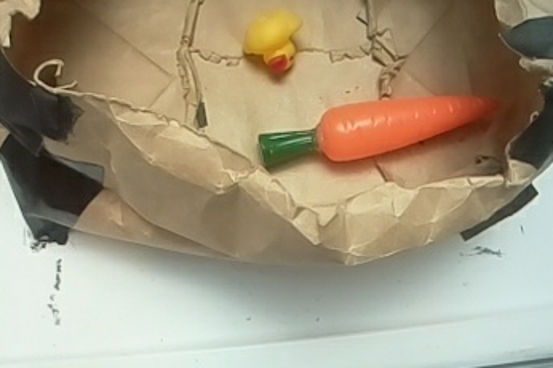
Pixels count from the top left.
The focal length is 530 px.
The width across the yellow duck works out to 2.6 centimeters.
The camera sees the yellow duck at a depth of 29.5 centimeters.
